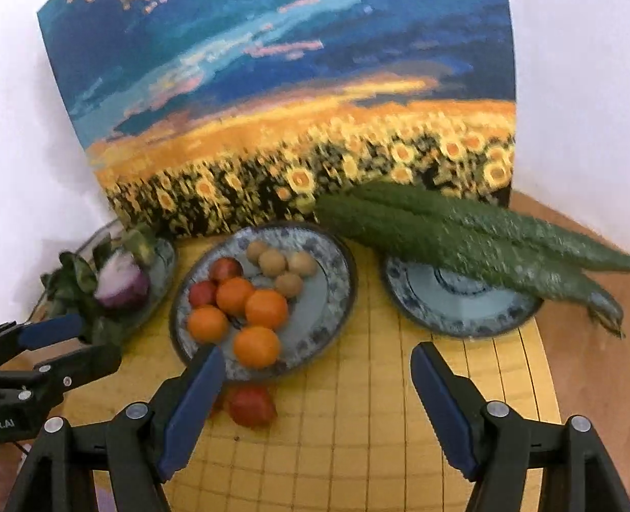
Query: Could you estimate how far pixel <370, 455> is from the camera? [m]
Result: 0.167 metres
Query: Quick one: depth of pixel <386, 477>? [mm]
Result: 154 millimetres
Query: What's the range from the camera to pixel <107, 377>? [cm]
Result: 25.5 centimetres
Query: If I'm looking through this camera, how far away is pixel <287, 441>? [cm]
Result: 18.6 centimetres
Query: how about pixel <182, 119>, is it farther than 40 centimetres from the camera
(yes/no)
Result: no
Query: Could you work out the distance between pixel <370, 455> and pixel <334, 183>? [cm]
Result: 24.3 centimetres
